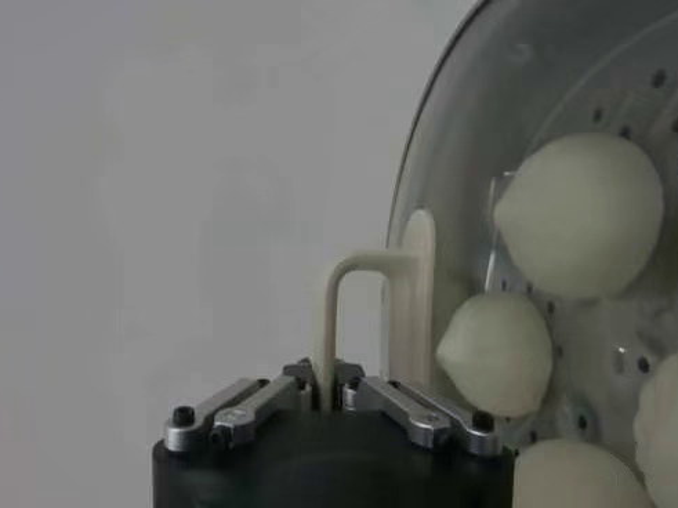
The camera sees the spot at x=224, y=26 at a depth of 48.6 cm.
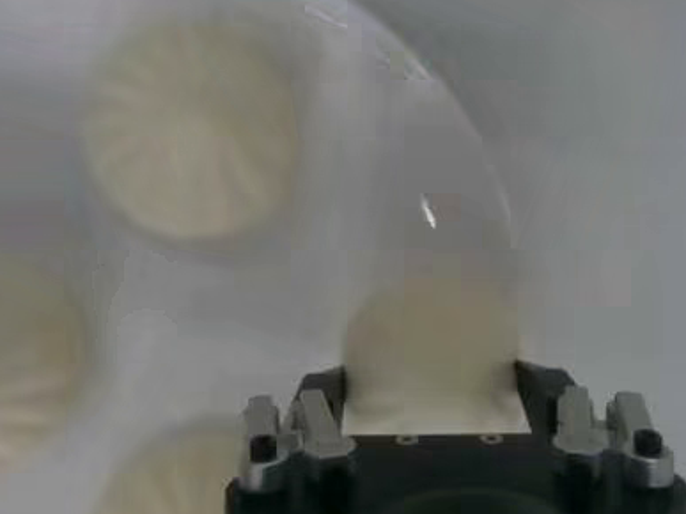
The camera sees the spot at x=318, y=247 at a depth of 26.1 cm.
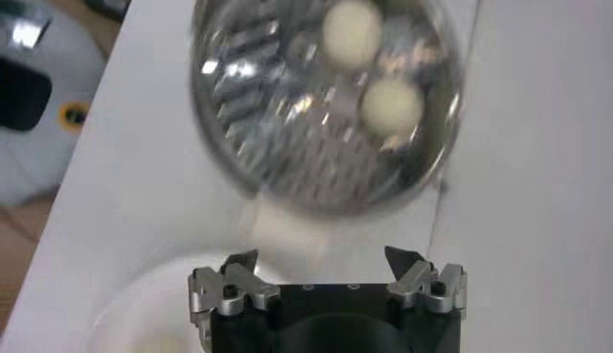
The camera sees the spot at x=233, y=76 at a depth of 34.6 cm.
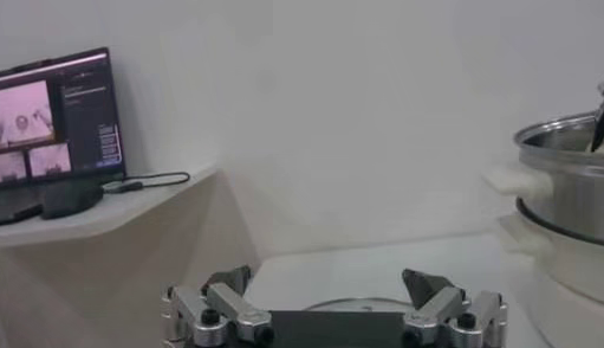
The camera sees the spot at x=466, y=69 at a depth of 66.3 cm.
